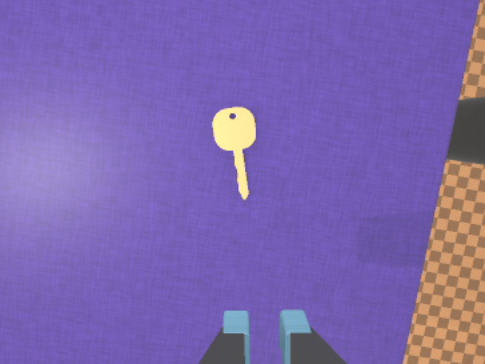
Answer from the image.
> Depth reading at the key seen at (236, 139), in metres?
0.228 m
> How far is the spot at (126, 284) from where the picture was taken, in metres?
0.245 m
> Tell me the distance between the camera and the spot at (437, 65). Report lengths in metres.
0.223 m
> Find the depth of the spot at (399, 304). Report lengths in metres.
0.246 m
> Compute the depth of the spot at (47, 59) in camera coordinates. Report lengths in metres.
0.224 m
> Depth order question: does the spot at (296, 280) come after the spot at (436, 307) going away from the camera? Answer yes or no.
no
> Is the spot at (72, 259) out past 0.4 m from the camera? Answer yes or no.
no
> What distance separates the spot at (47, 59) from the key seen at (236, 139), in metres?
0.128 m
